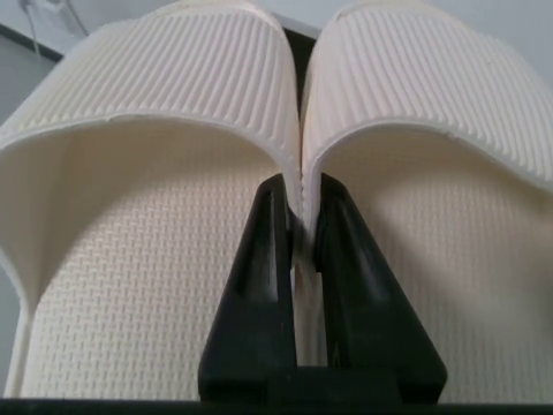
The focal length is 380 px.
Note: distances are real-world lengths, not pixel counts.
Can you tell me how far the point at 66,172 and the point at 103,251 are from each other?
3.8 cm

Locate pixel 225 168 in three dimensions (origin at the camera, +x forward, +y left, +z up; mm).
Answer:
(153, 21, 16)

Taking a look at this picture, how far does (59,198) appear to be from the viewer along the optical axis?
14.8cm

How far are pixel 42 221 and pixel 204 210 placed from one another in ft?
0.20

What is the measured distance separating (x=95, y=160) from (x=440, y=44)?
143mm

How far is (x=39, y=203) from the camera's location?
0.14 metres

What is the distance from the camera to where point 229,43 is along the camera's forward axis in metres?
0.15

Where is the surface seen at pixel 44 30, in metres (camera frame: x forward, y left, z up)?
(1.335, 0.827, 0.631)

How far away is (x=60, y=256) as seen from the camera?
0.467ft

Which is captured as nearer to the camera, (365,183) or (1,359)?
(365,183)

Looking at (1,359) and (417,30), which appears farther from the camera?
(1,359)

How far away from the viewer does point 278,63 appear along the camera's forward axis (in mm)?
143

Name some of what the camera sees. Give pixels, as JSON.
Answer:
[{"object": "slippers", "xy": [174, 127]}]

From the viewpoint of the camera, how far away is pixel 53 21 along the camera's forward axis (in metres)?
1.18

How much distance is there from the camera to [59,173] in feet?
0.48

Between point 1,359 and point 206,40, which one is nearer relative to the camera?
point 206,40

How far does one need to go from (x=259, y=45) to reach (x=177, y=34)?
3.3 cm

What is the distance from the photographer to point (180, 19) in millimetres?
167
